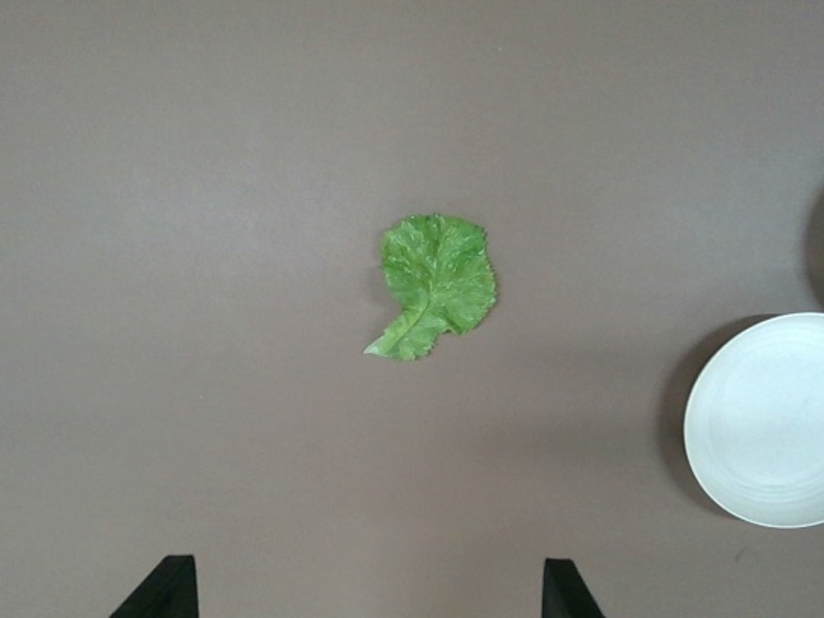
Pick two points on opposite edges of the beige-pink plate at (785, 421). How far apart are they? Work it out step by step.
Actual span ≈ 21.9 cm
Opposite edges: (784, 315), (784, 527)
Span in the image = 527 - 315 = 212 px
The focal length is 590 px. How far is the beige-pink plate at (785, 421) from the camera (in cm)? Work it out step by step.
Distance from the camera = focal length * actual span / span in the image = 590 * 21.9 / 212 = 60.9 cm
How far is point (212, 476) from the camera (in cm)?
64.6
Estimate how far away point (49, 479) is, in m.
0.65
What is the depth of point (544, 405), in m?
0.62
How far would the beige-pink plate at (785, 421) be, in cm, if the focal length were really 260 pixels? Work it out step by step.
Distance from the camera = focal length * actual span / span in the image = 260 * 21.9 / 212 = 26.9 cm
